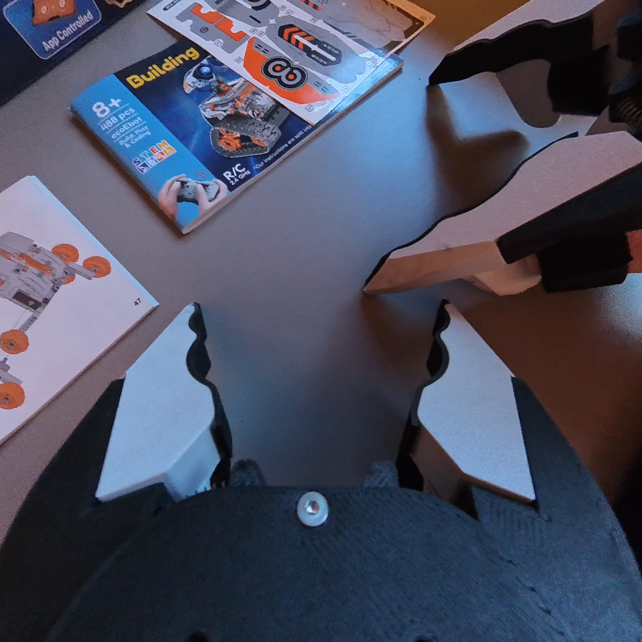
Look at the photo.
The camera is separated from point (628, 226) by 3.0 in.
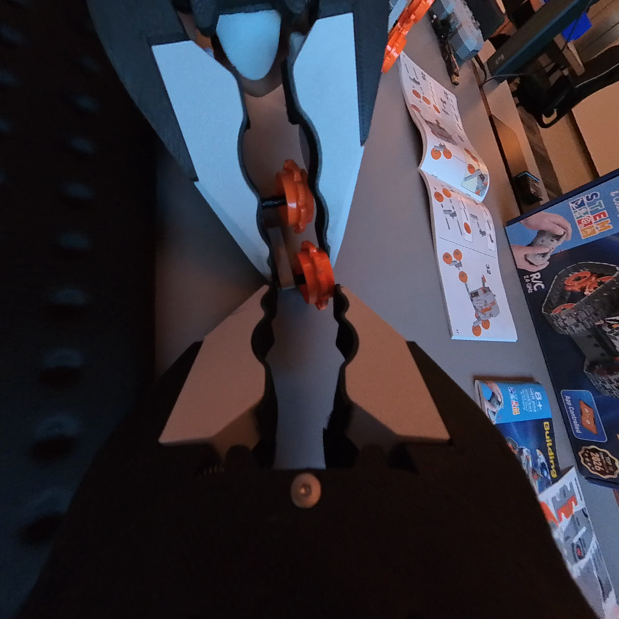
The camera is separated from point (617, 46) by 77.7 in.
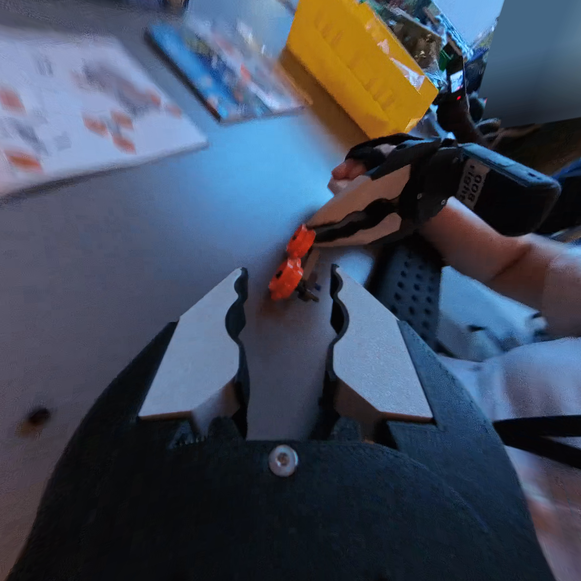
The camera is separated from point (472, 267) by 14.1 in.
